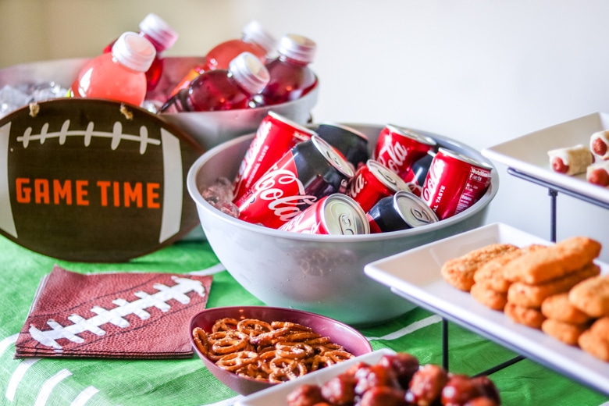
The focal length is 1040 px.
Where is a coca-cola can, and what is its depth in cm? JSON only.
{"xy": [296, 183], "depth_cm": 96.6}
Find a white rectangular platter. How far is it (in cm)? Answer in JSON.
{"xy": [471, 312], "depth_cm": 74.1}
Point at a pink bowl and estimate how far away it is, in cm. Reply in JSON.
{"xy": [274, 315], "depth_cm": 93.3}
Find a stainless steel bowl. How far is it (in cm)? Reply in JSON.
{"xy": [318, 255], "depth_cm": 90.1}
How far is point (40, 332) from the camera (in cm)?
96.5
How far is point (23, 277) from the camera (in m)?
1.09
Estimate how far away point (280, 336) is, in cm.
90.0
